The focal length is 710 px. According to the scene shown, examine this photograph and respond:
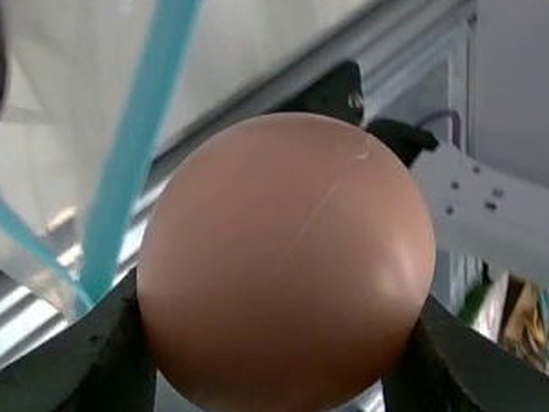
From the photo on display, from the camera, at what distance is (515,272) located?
45.4cm

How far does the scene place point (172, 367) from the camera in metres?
0.125

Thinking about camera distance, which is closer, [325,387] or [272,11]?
[325,387]

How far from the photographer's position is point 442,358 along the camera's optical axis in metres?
0.106

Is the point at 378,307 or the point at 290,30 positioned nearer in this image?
the point at 378,307

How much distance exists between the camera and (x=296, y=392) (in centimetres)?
11.9

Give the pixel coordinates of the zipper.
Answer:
[148, 35]

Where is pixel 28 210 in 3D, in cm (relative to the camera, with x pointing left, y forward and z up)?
(15.6, 45.0, -0.2)

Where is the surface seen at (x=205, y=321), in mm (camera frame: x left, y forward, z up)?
(11, 118, -19)

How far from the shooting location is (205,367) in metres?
0.120

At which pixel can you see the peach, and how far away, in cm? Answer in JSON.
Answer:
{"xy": [285, 268], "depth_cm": 11.5}

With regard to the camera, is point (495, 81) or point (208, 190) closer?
point (208, 190)

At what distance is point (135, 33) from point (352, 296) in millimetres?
375

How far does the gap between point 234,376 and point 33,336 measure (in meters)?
0.033

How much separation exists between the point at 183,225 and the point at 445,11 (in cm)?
66.9

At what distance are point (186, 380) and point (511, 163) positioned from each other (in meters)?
0.804

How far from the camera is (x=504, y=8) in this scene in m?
0.746

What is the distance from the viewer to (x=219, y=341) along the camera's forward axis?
0.117 metres

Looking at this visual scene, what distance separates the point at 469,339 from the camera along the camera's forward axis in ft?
0.383
